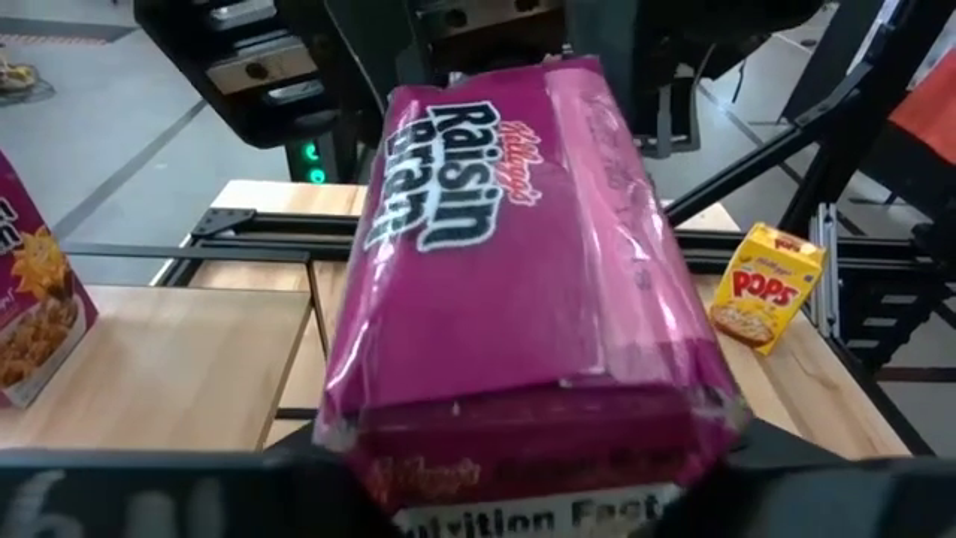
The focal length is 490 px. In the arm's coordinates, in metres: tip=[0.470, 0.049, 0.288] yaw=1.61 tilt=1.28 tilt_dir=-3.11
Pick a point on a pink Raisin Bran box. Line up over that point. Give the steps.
Pink Raisin Bran box: pixel (532, 404)
Spot straight below the gripper: (526, 357)
Gap right in the image ≈ -0.006 m
Gap up in the image ≈ -0.042 m
Image right, in the arm's axes = (cos(yaw), sin(yaw)) = (cos(1.61), sin(1.61)) = (-0.039, 0.999)
Image up, in the arm's axes = (-sin(yaw), cos(yaw)) = (-0.999, -0.039)
Move = gap right × image right + gap up × image up = -0.006 × (-0.039, 0.999) + (-0.042) × (-0.999, -0.039) = (0.042, -0.004) m
New position = tip + move = (0.470, 0.049) + (0.042, -0.004) = (0.512, 0.045) m
Length of the move = √(0.042² + (-0.004)²) = 0.042 m
Lined up already (within 0.02 m)? 0.042 ≥ 0.02, so no
